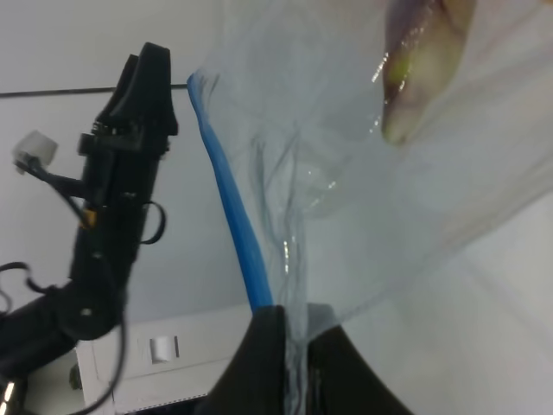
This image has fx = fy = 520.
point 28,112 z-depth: 65.0cm
